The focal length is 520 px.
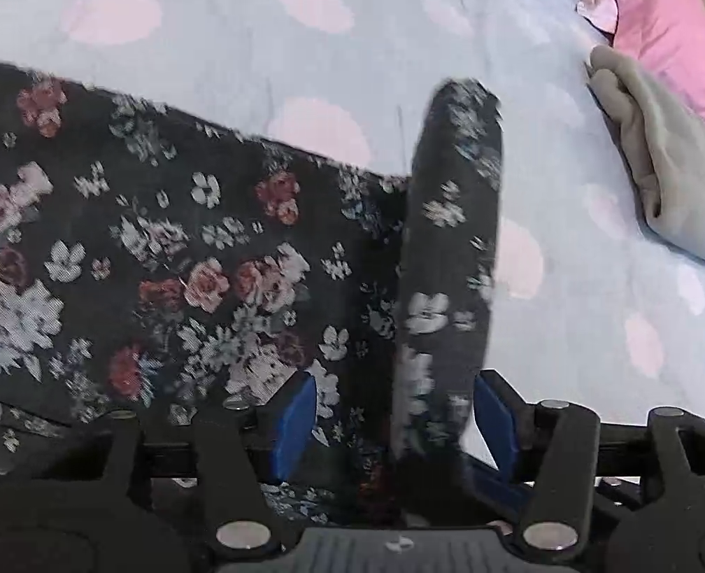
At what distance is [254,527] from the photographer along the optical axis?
66 mm

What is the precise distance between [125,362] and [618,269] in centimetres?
42.9

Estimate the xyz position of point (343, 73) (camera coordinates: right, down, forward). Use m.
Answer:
(-0.008, -0.159, 0.371)

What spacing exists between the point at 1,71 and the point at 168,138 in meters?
0.096

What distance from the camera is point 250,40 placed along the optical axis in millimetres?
338

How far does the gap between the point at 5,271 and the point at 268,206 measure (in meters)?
0.133

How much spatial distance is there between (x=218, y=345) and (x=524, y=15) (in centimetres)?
60.1

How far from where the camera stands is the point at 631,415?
1.251 feet

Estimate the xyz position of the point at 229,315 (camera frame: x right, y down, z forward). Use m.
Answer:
(-0.056, 0.013, 0.232)

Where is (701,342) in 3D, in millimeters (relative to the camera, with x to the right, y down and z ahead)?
(392, 66, 497)

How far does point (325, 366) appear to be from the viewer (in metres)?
0.249

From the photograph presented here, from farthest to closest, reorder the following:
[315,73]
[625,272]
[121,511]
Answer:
1. [625,272]
2. [315,73]
3. [121,511]

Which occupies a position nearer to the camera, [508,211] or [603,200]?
[508,211]

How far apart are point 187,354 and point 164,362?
1.1 centimetres

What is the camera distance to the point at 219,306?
0.757 feet

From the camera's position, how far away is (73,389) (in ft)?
0.611

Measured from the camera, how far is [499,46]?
1.689ft

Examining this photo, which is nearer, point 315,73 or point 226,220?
point 226,220

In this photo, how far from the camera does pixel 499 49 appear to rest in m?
0.513

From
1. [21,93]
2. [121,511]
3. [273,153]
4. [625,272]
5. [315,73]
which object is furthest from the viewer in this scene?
[625,272]

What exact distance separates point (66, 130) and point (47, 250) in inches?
2.35

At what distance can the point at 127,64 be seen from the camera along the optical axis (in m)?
0.281

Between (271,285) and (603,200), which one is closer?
(271,285)
